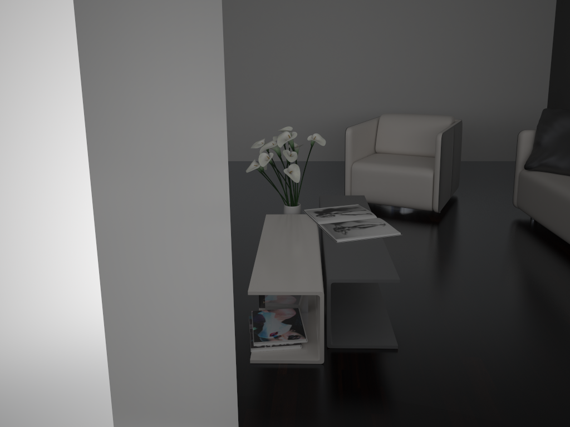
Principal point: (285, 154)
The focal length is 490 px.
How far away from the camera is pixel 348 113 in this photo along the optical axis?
5734 millimetres

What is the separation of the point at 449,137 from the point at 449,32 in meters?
2.17

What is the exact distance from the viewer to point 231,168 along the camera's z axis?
18.3 feet

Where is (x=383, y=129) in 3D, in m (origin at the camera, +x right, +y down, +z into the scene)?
(0.88, -0.23, 4.38)

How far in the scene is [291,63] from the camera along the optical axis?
223 inches

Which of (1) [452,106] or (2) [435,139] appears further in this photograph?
(1) [452,106]

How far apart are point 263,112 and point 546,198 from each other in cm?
333

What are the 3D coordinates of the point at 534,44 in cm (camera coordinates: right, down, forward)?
(276, -123, 543)

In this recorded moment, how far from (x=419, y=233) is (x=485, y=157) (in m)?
2.74

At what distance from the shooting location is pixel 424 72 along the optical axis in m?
5.57

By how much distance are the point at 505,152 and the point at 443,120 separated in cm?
195

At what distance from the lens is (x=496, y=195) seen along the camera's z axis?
14.1 ft

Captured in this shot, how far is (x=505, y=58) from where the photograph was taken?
18.0 ft

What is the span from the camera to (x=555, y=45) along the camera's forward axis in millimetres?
8310

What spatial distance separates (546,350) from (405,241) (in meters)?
1.28

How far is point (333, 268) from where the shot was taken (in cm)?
212

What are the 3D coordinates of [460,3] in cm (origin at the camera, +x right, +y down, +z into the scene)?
(194, -167, 540)

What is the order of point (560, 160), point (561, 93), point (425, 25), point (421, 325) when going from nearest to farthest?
point (421, 325), point (560, 160), point (425, 25), point (561, 93)

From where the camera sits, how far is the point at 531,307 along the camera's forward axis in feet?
7.83

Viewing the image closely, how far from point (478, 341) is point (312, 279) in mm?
784

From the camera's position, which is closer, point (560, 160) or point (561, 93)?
point (560, 160)

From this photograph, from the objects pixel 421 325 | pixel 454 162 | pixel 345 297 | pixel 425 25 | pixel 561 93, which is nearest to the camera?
pixel 421 325
